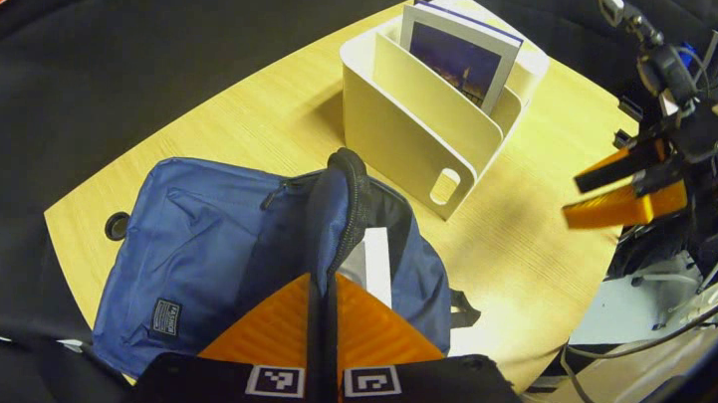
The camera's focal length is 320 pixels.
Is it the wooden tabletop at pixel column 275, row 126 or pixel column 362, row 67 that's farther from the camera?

the wooden tabletop at pixel column 275, row 126

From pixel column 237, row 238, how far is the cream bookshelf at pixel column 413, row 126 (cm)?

23.6 centimetres

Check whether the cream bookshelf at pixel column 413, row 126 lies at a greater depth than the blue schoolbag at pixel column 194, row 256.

yep

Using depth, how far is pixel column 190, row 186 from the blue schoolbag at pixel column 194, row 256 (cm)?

8.7 centimetres

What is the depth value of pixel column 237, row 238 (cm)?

31.1 centimetres

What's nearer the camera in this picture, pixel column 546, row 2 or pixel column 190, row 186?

pixel column 190, row 186

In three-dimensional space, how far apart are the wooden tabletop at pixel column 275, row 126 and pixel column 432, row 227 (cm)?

31.0 centimetres

